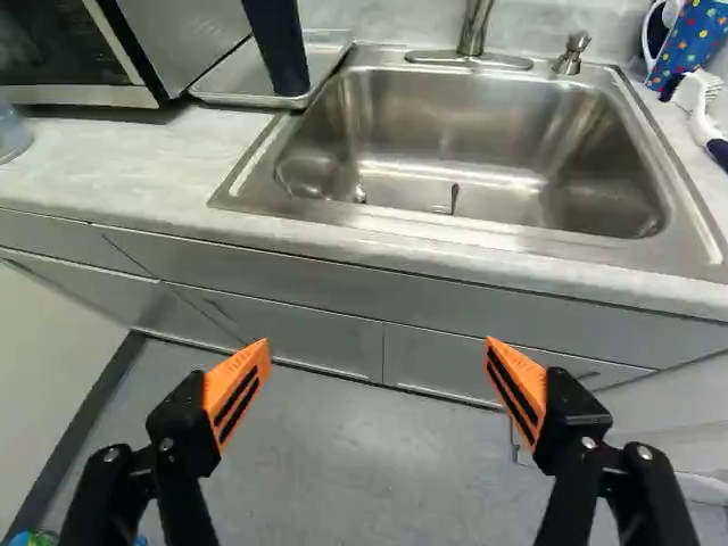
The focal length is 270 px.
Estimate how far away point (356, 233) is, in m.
0.32
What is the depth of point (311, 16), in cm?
60.7
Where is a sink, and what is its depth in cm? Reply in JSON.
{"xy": [455, 226], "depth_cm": 32.1}
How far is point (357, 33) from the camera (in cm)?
61.5
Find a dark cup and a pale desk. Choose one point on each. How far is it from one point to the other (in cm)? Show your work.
Dark cup: pixel (280, 51), depth ≈ 44.3 cm
Pale desk: pixel (102, 166), depth ≈ 40.9 cm
Gap across the image ≈ 33.2 cm
Depth gap = 44.3 − 40.9 = 3.4 cm
Straight-line distance = √(gap across the image² + depth gap²) = √(33.2² + 3.4²) = 33.4 cm
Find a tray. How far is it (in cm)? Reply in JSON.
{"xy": [233, 91], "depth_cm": 48.9}
